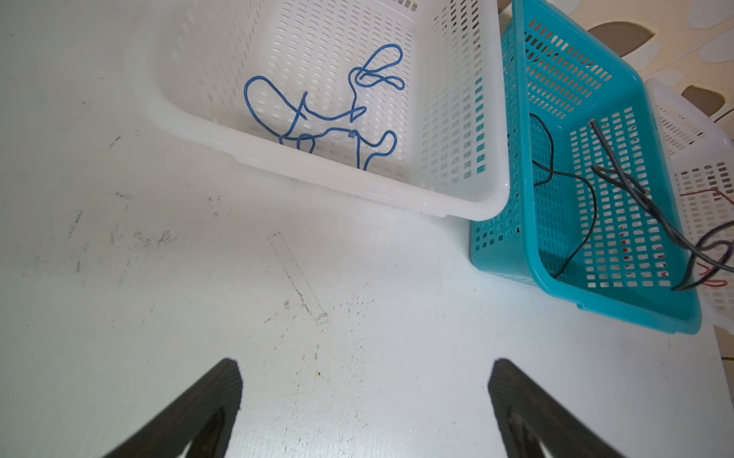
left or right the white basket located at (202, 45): left
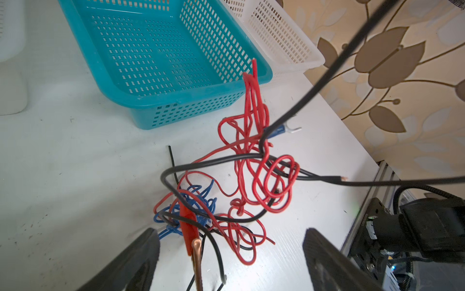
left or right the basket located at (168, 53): left
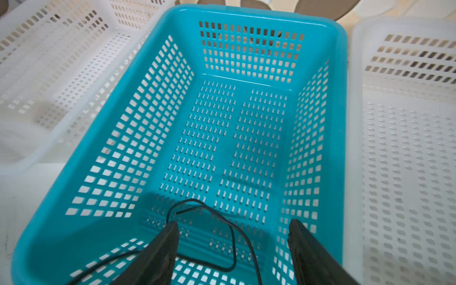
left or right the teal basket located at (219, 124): left
